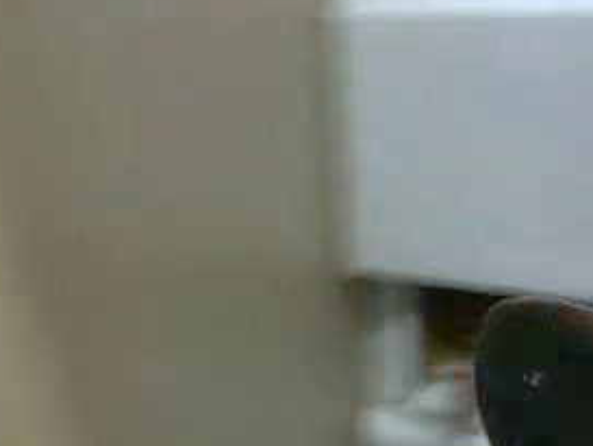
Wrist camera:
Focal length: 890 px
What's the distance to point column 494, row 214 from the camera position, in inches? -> 16.2 in.
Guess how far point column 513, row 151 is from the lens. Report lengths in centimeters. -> 39.1 cm.
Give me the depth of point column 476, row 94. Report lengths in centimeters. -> 38.1 cm.
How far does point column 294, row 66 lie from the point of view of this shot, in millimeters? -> 368 mm.
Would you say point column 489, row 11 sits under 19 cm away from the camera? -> No.
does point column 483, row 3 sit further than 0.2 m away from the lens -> Yes.
